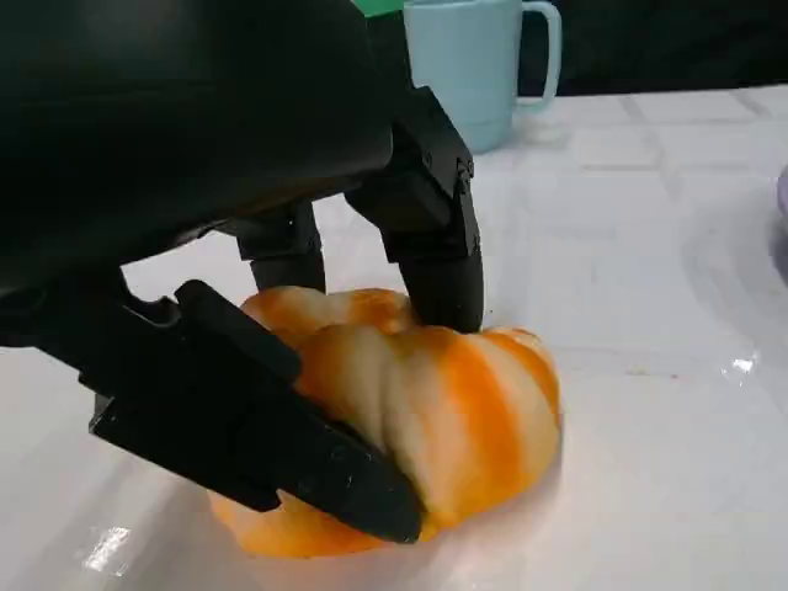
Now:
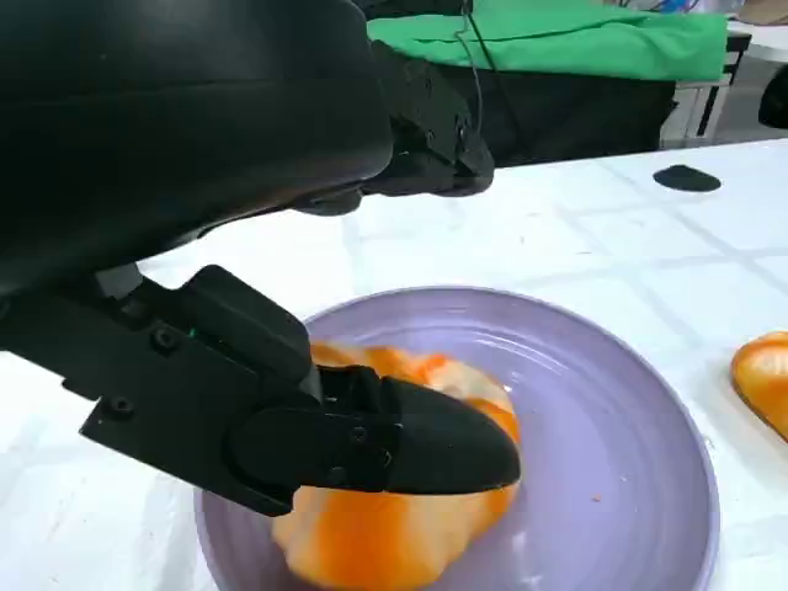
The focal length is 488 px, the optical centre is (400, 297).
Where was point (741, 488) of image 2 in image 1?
out of view
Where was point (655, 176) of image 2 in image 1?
out of view
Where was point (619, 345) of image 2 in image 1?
out of view
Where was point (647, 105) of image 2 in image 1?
out of view
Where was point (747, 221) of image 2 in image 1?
out of view
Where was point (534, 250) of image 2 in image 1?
out of view
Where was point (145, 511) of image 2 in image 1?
[690, 287]
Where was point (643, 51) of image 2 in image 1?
out of view
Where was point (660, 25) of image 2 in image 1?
out of view
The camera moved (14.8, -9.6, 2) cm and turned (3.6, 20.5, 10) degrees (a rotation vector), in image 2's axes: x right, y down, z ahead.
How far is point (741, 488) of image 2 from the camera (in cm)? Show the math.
Same point in image 1: out of view, so can't triangulate
Estimated depth ≈ 19.8 cm
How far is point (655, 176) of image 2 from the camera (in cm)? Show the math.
Same point in image 1: out of view, so can't triangulate
Estimated depth ≈ 47.6 cm
